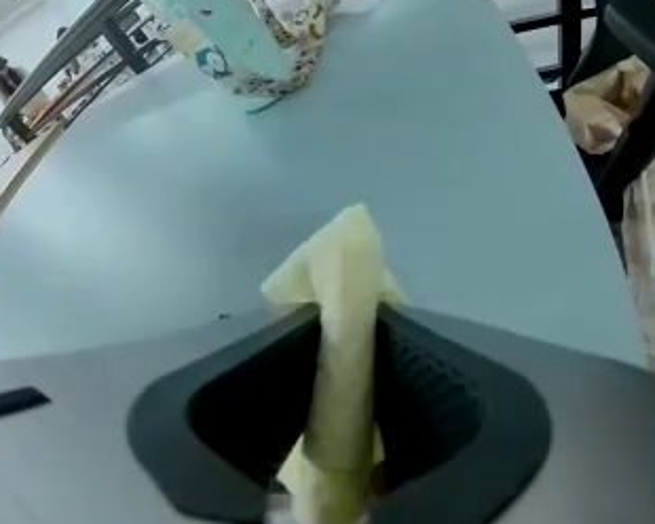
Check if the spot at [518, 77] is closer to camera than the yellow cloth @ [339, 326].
No
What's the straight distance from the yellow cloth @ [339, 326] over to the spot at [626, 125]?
40.8 cm
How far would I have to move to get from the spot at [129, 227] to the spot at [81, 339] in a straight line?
11.0 cm
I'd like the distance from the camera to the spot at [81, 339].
23.8 cm
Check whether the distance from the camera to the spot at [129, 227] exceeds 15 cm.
Yes
